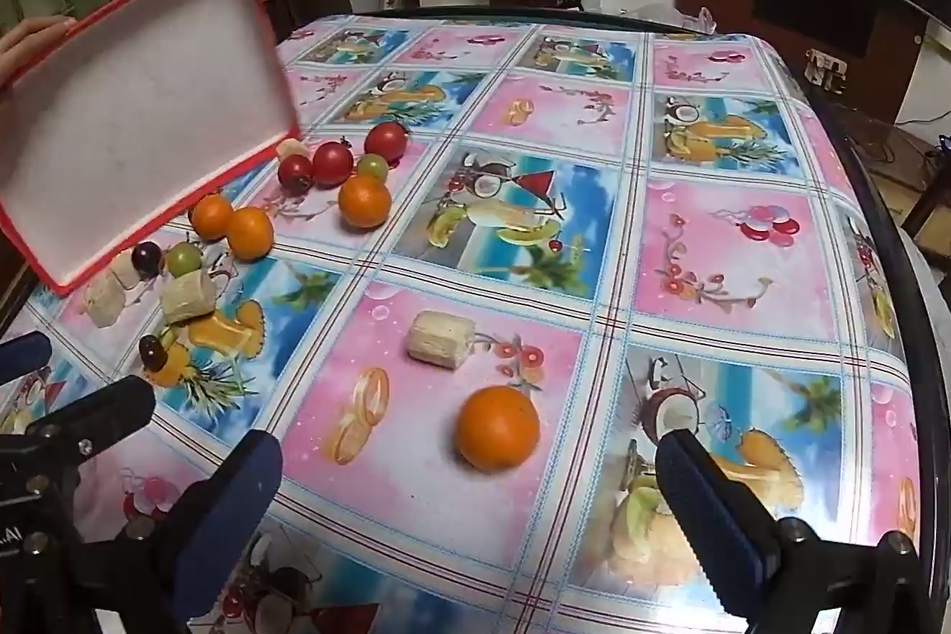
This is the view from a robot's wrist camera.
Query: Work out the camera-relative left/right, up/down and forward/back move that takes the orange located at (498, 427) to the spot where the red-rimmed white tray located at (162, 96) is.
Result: 0.256 m to the left, 0.217 m up, 0.090 m forward
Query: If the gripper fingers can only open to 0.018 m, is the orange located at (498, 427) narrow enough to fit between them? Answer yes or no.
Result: no
